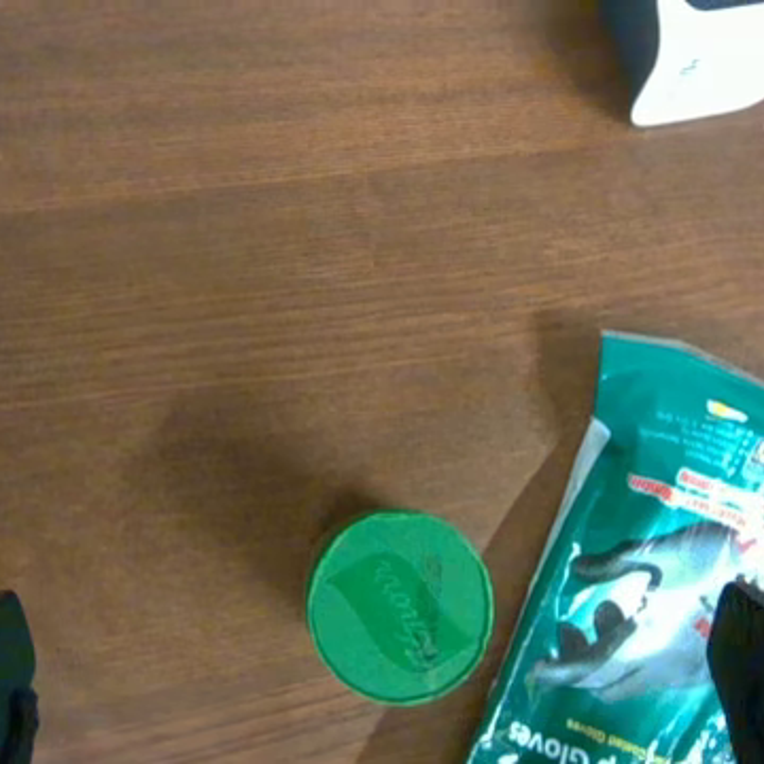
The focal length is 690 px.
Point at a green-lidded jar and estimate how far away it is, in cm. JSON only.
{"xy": [400, 584], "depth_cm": 24.6}
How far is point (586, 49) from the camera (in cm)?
39.0
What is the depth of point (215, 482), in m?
0.323
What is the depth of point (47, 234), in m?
0.337
